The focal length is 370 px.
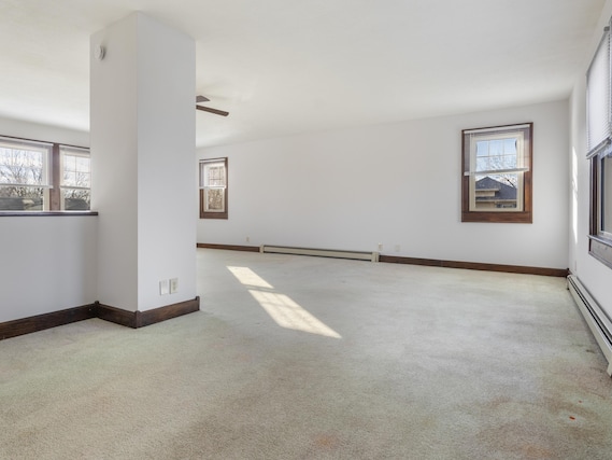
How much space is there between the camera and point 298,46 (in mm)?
3687

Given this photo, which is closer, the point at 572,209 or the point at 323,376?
the point at 323,376

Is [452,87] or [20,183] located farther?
[20,183]

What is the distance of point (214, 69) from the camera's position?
4285 millimetres

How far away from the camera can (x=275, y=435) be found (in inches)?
61.4

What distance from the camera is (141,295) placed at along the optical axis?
3096mm

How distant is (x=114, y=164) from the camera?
10.6ft

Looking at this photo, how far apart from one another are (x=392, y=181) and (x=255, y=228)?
11.2 ft

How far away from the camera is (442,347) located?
2588 mm

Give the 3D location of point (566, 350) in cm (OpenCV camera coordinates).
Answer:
(178, 82, 253)

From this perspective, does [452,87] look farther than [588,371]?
Yes

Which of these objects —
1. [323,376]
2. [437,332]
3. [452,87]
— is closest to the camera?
[323,376]

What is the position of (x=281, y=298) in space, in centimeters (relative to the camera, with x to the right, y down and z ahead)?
(-27, 75, 403)

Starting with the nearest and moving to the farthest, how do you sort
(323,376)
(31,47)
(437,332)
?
(323,376) < (437,332) < (31,47)

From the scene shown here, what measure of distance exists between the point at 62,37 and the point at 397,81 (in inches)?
141

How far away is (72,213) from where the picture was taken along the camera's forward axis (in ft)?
10.7

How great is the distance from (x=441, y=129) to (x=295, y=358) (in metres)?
5.25

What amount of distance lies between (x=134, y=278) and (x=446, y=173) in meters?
5.17

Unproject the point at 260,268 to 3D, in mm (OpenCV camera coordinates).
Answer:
(-739, 635, 6109)

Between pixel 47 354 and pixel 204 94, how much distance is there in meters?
3.83

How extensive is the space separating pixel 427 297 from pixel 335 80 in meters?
2.84

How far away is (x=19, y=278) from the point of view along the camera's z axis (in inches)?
115

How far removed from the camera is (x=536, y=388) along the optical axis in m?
1.98
